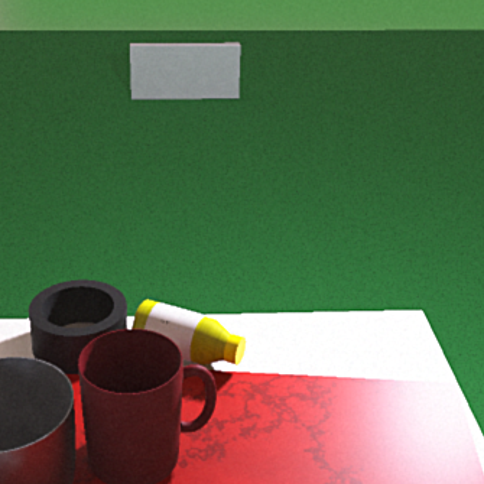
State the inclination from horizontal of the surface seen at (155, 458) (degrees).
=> 87 degrees
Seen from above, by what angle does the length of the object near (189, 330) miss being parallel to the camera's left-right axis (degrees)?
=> 22 degrees
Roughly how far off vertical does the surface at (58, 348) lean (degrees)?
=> 0 degrees
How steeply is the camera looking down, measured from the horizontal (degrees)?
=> 30 degrees
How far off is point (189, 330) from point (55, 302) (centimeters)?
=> 15.8 centimetres
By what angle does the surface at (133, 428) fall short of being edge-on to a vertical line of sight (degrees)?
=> 1 degree
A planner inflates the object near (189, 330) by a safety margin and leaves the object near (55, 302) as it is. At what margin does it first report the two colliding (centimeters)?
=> 0.8 centimetres
